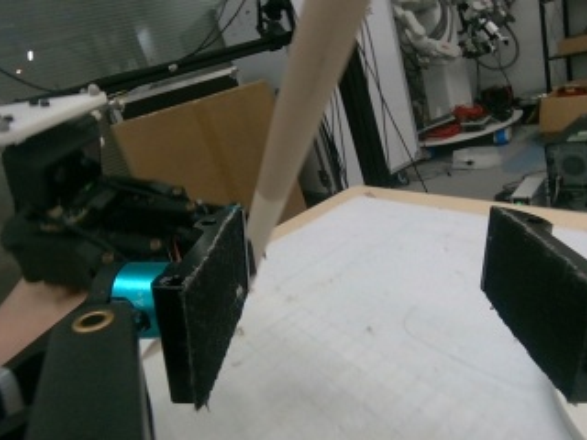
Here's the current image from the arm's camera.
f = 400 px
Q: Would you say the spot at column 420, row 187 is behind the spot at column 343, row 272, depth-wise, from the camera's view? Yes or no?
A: Yes
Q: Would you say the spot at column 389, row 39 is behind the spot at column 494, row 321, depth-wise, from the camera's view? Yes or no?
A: Yes
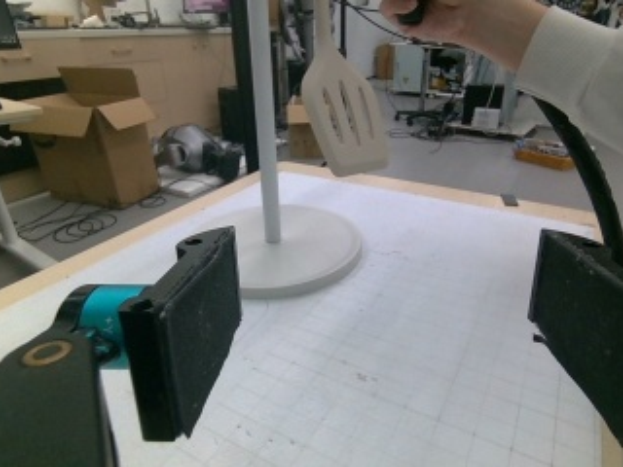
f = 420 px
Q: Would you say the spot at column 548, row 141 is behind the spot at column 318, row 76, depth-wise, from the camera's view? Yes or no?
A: Yes
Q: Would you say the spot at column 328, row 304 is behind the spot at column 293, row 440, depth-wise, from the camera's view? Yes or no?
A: Yes
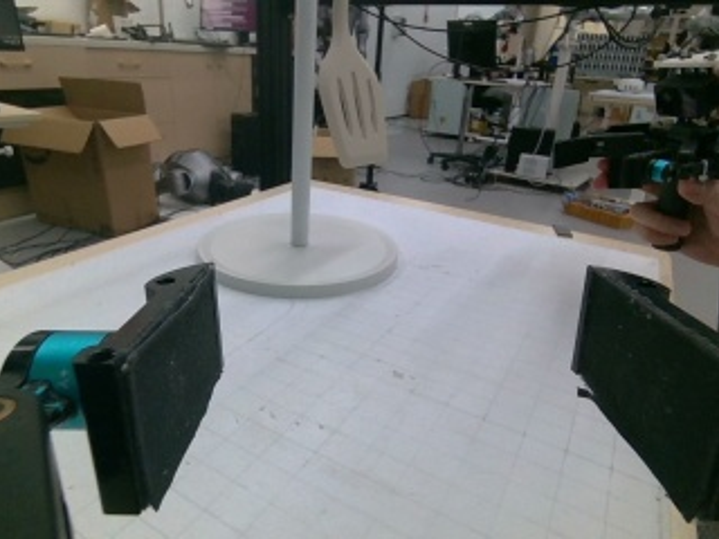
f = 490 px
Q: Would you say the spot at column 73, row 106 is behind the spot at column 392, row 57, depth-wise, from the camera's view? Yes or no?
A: No
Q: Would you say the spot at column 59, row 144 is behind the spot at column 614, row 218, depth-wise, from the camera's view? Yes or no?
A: No
